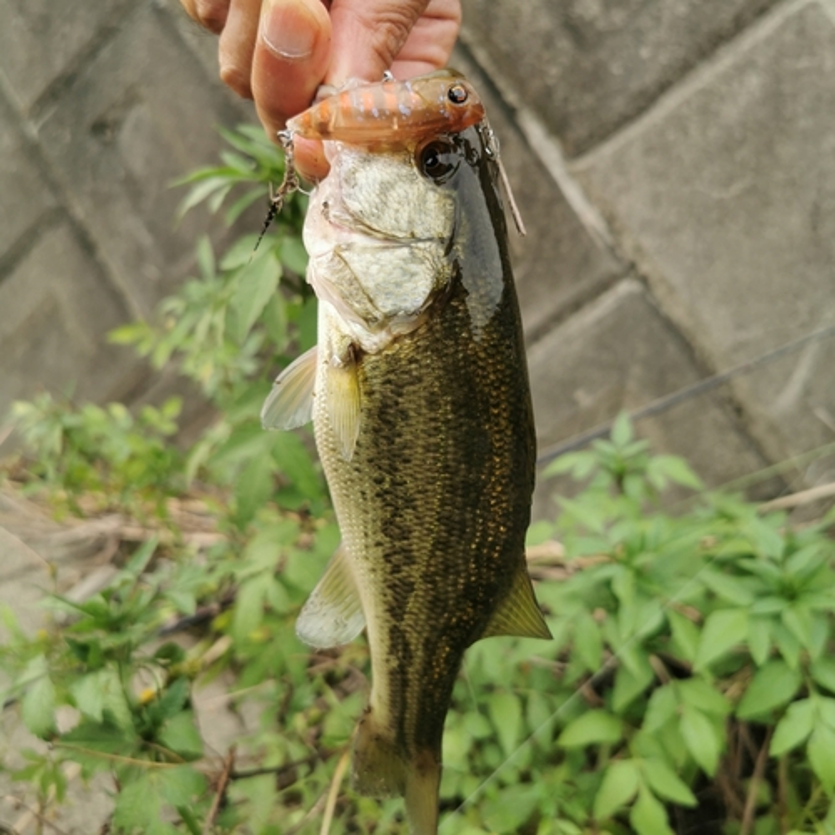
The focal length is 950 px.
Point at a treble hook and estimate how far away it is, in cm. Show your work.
Position in the image: (284, 184)
Opposite edges: (251, 256), (291, 131)
Apparent span = sqrt((291 - 251)^2 + (256 - 131)^2) = 131 px
Actual span ≈ 3.7 cm
Distance from the camera = focal length * actual span / apparent span = 950 * 3.7 / 131 = 26.8 cm
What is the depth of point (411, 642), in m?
0.284
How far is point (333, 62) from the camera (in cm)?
26.2
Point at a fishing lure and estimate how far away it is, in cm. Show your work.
Position in the image: (389, 122)
Opposite edges: (279, 139), (483, 109)
Apparent span = sqrt((483 - 279)^2 + (139 - 109)^2) = 206 px
Actual span ≈ 4.9 cm
Distance from the camera = focal length * actual span / apparent span = 950 * 4.9 / 206 = 22.6 cm
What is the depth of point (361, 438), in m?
0.261
